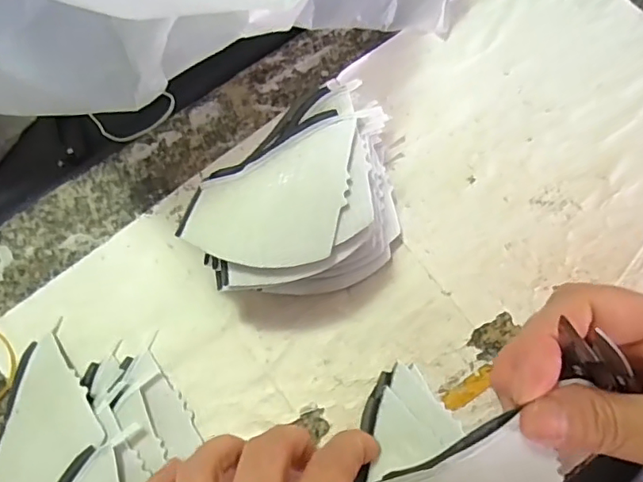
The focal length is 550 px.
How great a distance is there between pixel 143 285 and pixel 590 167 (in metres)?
0.270

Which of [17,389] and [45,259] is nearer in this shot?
[17,389]

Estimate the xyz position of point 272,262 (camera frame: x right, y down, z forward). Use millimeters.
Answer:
(-23, 10, 255)

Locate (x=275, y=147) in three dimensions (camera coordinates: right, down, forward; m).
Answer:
(-0.022, -0.045, 0.267)

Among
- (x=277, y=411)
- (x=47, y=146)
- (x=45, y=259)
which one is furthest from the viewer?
(x=47, y=146)

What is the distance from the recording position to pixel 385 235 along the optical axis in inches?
12.02

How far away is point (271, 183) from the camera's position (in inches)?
10.20

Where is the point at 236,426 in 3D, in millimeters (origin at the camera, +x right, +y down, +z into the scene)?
(-44, 96, 286)

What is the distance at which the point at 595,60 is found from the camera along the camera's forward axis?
1.160 feet

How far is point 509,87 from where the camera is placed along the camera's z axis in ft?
1.140

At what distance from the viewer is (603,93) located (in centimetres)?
34.4

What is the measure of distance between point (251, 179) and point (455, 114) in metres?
0.149

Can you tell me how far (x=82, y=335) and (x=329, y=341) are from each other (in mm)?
136

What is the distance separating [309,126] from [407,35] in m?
0.138

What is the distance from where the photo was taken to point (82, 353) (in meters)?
0.300

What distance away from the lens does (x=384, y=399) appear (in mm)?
286

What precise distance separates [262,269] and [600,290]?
139 mm

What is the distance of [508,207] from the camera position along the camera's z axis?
1.061ft

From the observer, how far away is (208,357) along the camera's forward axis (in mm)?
296

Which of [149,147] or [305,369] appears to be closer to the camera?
[305,369]

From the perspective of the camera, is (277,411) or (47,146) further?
(47,146)

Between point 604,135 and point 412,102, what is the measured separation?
116mm

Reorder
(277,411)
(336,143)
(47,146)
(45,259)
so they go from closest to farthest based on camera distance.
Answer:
(336,143), (277,411), (45,259), (47,146)
